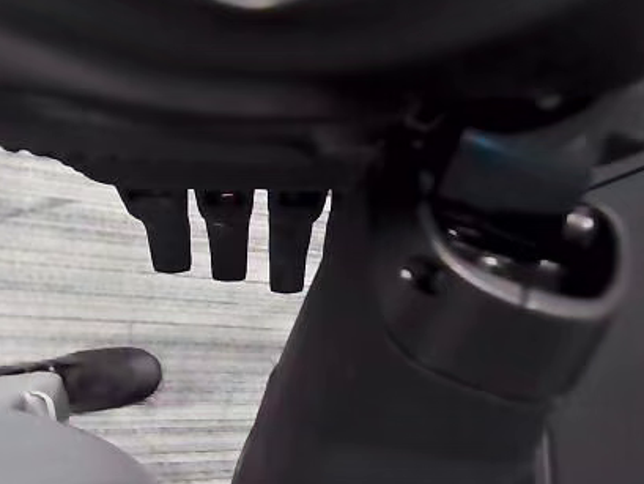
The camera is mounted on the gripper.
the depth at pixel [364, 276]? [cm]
That's 7.4 centimetres.

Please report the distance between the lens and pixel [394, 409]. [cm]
That's 7.8 centimetres.

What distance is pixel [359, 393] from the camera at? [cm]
Its depth is about 7.9 centimetres.

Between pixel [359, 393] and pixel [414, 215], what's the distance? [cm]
Somewhere around 3.2 centimetres.

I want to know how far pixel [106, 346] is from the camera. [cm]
Somewhere near 57.4 centimetres.

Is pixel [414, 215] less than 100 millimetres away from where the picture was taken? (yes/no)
yes

